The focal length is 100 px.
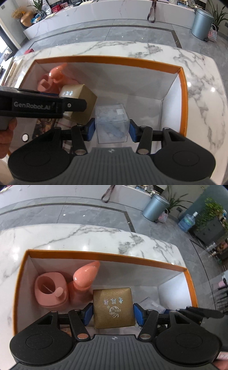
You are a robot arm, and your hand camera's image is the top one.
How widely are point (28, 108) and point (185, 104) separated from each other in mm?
156

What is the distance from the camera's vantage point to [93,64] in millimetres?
168

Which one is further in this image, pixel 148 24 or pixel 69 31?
pixel 69 31

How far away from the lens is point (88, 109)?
173mm

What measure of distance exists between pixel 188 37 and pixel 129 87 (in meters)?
1.28

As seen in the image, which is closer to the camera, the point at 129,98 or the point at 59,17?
the point at 129,98

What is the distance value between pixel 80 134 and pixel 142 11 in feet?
4.91

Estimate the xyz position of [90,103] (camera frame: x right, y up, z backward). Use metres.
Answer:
(-0.037, -0.013, -0.178)

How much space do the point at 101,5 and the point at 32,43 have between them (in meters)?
1.49

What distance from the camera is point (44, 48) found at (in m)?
1.21

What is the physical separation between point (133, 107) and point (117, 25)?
1.25 metres

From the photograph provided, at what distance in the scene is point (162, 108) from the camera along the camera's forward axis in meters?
0.20

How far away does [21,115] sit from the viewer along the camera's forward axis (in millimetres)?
61

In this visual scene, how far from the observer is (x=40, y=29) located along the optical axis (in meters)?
1.40

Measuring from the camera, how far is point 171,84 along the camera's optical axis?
16.0 centimetres

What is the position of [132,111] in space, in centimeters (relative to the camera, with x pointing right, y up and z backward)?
(4.2, -3.3, -21.9)

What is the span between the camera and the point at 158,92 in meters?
0.19

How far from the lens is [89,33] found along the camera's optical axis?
1109 mm

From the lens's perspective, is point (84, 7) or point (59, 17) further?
point (59, 17)

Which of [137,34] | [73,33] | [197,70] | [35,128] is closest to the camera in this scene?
[35,128]

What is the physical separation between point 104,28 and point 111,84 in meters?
1.20

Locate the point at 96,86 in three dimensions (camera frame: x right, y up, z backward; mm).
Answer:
(-34, 22, -234)

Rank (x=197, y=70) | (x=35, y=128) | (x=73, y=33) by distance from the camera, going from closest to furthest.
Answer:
(x=35, y=128) < (x=197, y=70) < (x=73, y=33)
